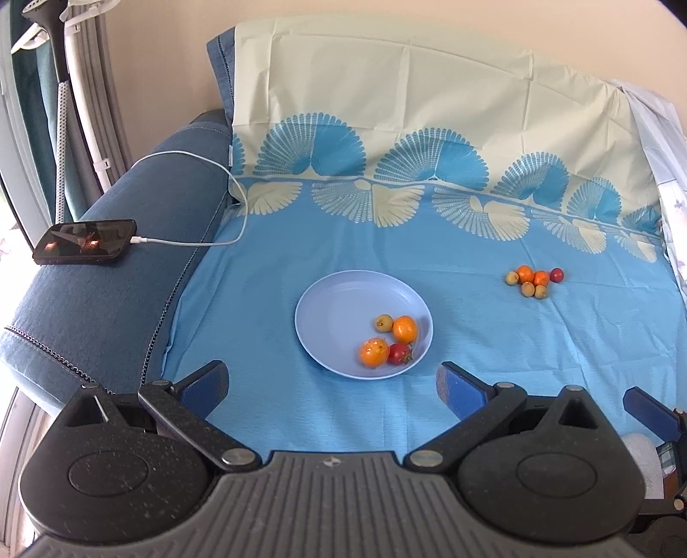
Operator: Is the camera more than 30 inches away from point (226,309)?
Robot: Nope.
Operator: Work out how far point (317,47) is from point (226,309). (Unit: inches) Just the number.
Robot: 22.3
Operator: Find the depth of point (160,325). (Unit: inches) Just the number.
Robot: 15.6
Operator: Which is further into the scene, point (600,275) or point (472,314)?
Robot: point (600,275)
